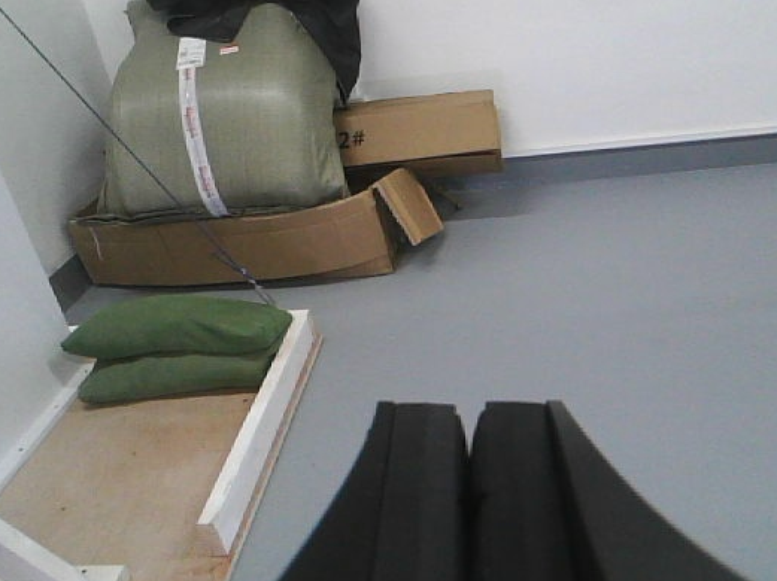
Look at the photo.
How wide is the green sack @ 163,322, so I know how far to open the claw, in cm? around 12.8 centimetres
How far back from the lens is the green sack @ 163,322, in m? around 1.602 metres
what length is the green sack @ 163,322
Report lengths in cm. around 46.4 centimetres
